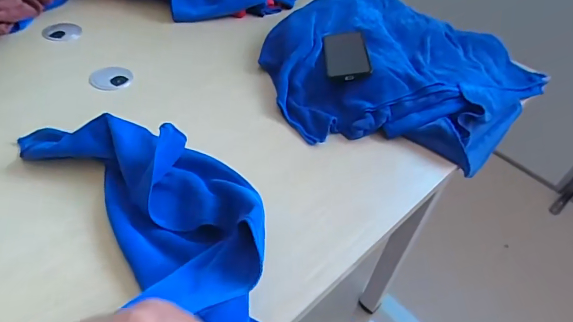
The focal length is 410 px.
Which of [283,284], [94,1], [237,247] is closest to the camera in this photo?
[237,247]

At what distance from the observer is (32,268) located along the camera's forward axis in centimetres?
45.6

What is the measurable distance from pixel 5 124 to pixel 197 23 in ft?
1.522

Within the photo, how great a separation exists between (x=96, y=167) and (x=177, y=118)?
19.2 cm

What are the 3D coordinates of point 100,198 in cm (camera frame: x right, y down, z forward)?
(-23.6, 4.8, 51.6)

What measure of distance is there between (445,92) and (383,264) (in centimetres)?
63.8

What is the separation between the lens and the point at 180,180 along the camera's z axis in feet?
1.719

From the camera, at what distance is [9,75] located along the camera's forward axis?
0.691 metres

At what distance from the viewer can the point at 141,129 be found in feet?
1.802

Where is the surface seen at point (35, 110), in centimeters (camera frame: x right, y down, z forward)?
(-39.6, -8.0, 64.4)

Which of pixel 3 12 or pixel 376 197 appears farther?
pixel 3 12

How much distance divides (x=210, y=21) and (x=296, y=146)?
0.447m

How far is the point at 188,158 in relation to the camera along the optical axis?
0.540 meters

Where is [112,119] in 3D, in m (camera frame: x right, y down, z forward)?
(-0.230, -0.055, 0.538)

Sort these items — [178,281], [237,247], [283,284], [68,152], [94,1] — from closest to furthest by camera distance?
[178,281] → [237,247] → [283,284] → [68,152] → [94,1]

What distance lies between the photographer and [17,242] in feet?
1.568

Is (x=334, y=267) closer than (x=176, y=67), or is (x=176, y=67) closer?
(x=334, y=267)

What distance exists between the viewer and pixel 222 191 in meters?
0.494

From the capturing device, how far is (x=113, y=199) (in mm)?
501

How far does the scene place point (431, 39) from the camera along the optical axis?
870mm

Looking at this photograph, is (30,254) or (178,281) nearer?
(178,281)

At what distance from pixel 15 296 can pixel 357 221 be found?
394mm

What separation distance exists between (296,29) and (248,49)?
0.113 meters
